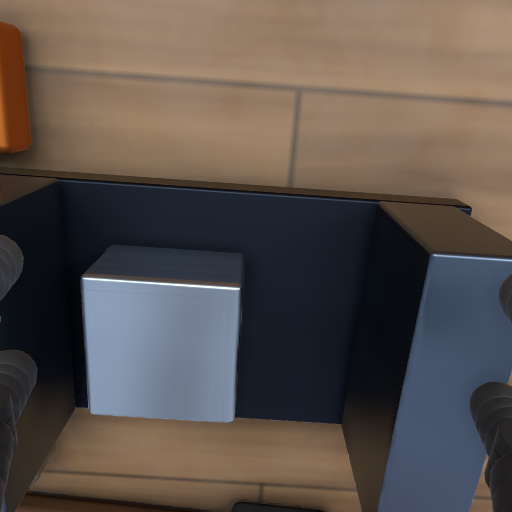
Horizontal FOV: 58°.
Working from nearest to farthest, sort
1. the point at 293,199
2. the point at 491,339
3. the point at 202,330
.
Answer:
1. the point at 491,339
2. the point at 202,330
3. the point at 293,199

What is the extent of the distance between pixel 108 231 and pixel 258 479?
20.3 cm

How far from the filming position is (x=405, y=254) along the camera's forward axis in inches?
7.21

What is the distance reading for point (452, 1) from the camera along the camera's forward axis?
219mm

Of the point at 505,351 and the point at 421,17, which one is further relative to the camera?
the point at 421,17

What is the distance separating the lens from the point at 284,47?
0.227 m

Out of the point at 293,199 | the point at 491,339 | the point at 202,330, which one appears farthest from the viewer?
the point at 293,199

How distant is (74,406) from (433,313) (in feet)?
0.703

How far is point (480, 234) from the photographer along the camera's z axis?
18.2 centimetres

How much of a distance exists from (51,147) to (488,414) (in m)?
0.233

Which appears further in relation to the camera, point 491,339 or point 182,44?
point 182,44

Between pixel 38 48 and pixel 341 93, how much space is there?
153mm

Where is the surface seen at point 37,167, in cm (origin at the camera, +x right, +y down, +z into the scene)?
(-11.8, -4.8, 24.8)

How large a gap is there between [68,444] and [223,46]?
0.270 meters

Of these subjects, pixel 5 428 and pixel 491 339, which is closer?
pixel 5 428

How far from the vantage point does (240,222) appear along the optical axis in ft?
0.776

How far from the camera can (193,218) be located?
236 mm

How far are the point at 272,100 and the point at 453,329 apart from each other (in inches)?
5.58

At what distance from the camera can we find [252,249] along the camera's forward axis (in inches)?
9.50

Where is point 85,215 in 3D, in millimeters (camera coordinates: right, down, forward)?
(-88, -21, 236)

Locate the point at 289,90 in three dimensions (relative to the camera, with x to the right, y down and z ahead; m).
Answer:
(0.017, -0.084, 0.234)

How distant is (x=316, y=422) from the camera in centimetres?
27.8

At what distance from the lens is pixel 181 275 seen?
20.6 centimetres
